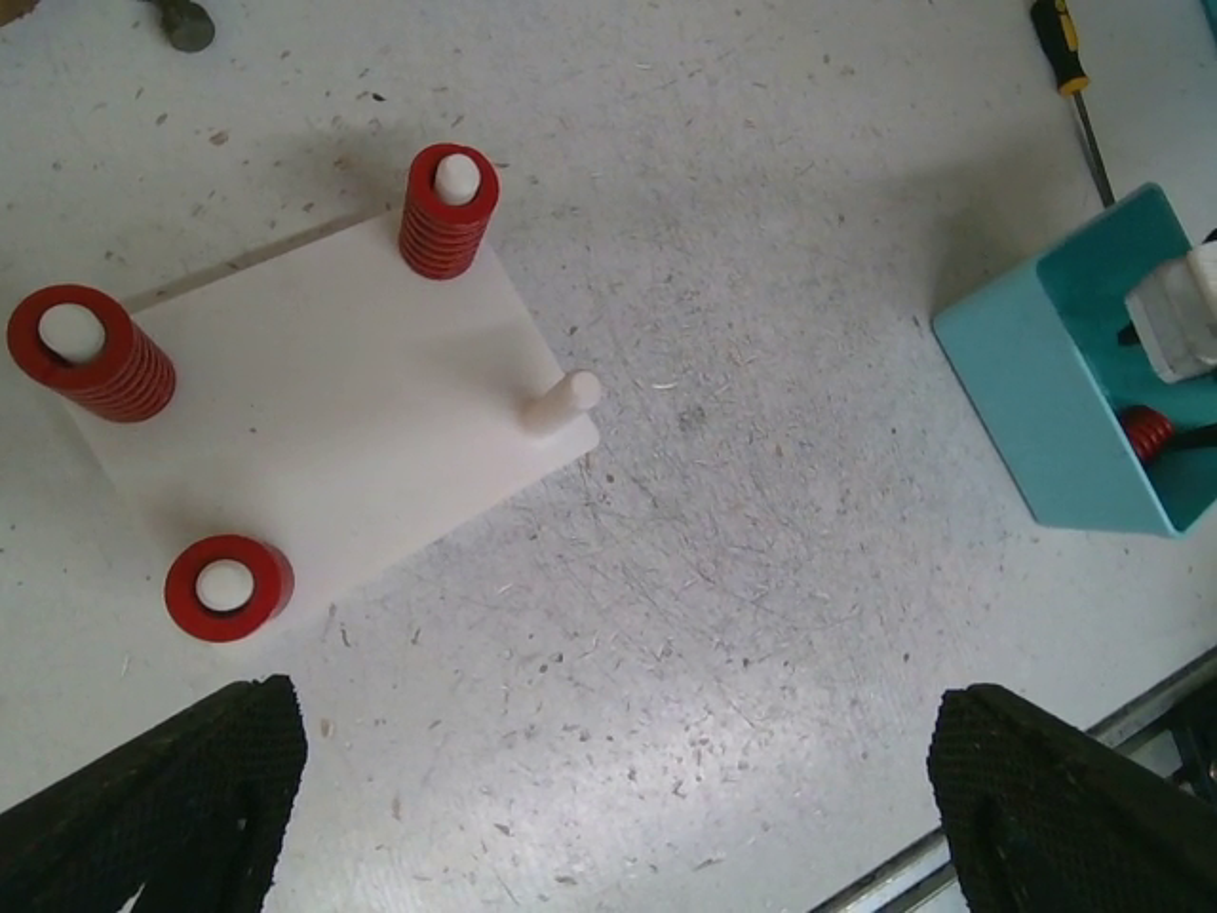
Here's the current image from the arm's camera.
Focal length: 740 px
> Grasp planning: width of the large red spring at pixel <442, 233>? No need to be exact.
Roughly 3 centimeters.
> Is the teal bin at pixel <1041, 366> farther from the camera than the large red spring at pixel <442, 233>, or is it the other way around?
The teal bin.
